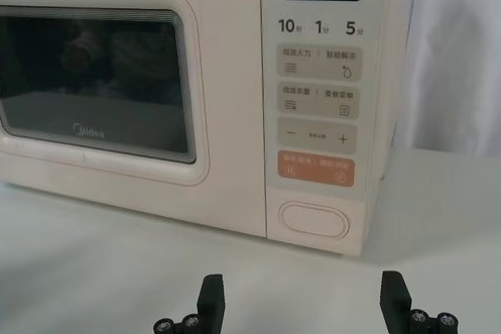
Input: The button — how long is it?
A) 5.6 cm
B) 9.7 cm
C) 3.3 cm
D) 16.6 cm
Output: A
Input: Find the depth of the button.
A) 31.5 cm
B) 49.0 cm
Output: A
